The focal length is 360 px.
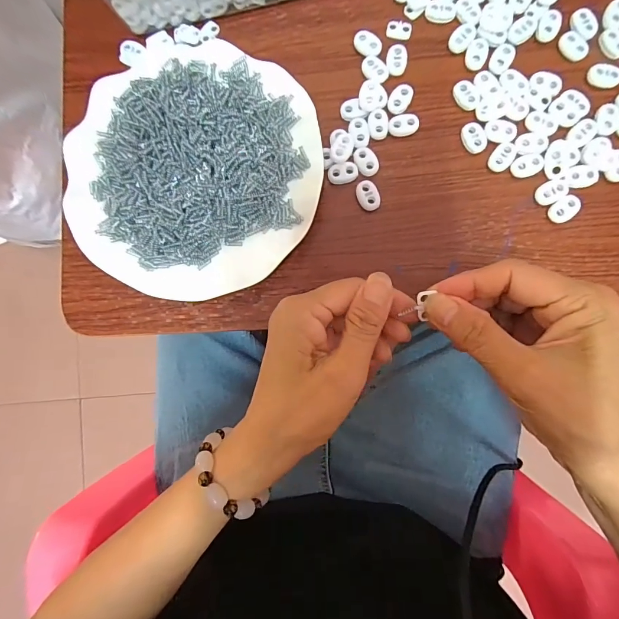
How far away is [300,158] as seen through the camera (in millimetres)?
261

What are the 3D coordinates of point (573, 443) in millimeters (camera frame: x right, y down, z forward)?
(128, 65, 175)

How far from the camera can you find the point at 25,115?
524mm

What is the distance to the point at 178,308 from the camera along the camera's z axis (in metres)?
0.280

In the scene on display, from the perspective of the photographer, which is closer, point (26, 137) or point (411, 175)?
point (411, 175)

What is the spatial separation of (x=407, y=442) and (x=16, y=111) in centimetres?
67.8

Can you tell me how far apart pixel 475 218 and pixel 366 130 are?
105 mm

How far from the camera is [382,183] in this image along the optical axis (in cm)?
27.3

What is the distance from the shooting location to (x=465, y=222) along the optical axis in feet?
0.887

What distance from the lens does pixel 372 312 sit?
0.195 meters

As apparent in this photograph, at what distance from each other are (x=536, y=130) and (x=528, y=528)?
0.361 meters

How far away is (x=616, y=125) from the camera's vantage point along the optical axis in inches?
10.22

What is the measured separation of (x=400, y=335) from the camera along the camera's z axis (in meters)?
0.219

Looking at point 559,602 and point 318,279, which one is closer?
point 318,279

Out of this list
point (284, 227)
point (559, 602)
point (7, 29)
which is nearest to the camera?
point (284, 227)

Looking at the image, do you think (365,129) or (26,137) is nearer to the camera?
(365,129)

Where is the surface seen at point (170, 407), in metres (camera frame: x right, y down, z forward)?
(-0.157, 0.110, 0.407)

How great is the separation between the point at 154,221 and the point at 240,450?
17.4cm

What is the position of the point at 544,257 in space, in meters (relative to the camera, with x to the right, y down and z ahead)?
(0.171, -0.038, 0.263)

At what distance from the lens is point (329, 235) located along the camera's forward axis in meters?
0.273

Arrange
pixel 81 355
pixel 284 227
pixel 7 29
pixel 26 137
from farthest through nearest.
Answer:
pixel 81 355 → pixel 26 137 → pixel 7 29 → pixel 284 227

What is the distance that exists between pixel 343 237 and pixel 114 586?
268mm

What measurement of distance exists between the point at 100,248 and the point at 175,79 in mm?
134
